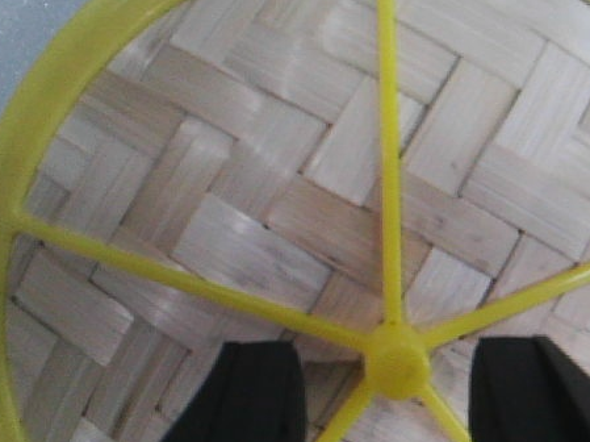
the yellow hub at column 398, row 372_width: 1.4 cm
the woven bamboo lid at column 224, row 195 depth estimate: 15.2 cm
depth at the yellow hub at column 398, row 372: 14.2 cm
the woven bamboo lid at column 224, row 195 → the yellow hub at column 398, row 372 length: 5.7 cm
